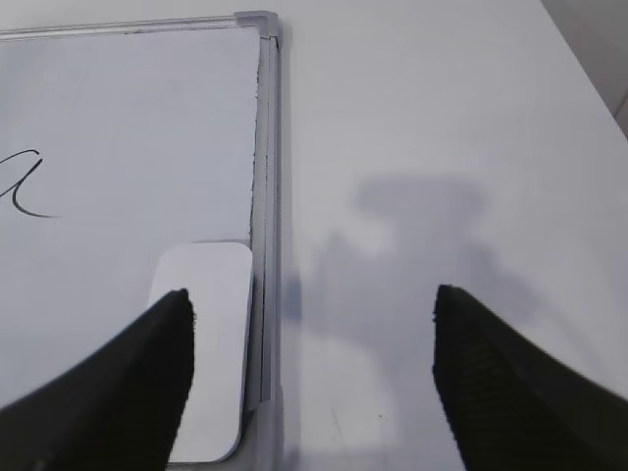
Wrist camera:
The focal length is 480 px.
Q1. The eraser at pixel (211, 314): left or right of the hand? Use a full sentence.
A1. In this image, the eraser at pixel (211, 314) sits on the gripper's left.

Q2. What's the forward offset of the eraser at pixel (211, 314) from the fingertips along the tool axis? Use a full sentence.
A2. Along the gripper's pointing direction, the eraser at pixel (211, 314) lies ahead of the fingertips by 13.7 centimetres.

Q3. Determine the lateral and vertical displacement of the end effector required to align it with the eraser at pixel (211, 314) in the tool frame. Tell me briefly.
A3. Shift 5.7 centimetres left and 9.6 centimetres down.

